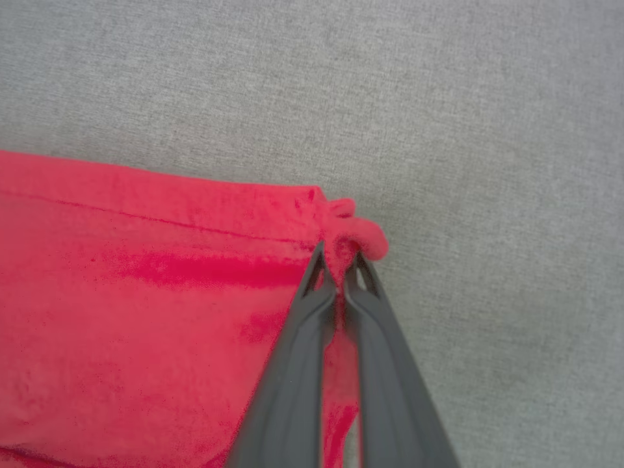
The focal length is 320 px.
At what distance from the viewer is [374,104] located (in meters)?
0.17

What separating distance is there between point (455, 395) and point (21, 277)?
23.8 centimetres

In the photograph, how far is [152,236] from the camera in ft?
0.56

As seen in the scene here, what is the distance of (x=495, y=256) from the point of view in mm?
162

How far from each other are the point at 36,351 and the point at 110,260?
0.06 m

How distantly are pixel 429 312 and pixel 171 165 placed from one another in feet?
0.52

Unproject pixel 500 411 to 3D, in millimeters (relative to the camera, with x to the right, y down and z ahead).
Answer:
(98, 92, 156)

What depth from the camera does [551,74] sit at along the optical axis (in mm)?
173

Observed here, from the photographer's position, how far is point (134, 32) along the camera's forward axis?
0.19 m

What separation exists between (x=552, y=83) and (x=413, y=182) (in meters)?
0.10

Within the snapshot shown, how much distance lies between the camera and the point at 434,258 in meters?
0.16

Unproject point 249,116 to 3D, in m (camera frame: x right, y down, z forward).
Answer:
(-0.034, -0.065, 0.177)

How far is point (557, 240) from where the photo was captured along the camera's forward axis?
0.528 feet

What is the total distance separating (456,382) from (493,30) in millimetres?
204

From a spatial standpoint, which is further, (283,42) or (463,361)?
(283,42)

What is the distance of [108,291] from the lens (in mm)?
171

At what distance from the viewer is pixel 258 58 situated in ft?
0.60

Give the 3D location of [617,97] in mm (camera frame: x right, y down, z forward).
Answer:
(182, -82, 170)

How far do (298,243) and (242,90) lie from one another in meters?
0.10
